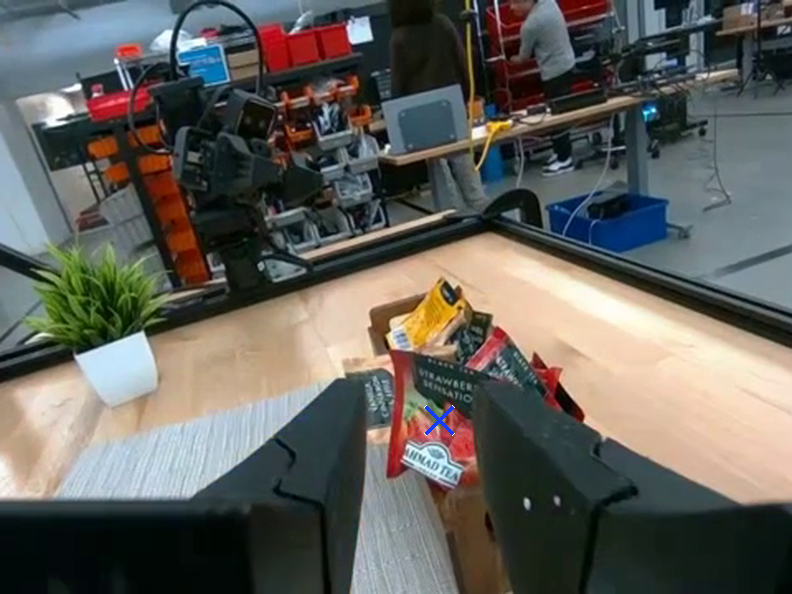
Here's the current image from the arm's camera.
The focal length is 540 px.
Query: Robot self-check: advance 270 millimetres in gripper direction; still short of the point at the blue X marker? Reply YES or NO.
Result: NO
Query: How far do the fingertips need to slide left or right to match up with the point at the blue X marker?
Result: Right: 26 millimetres
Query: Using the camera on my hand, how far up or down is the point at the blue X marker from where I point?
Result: Down: 98 millimetres
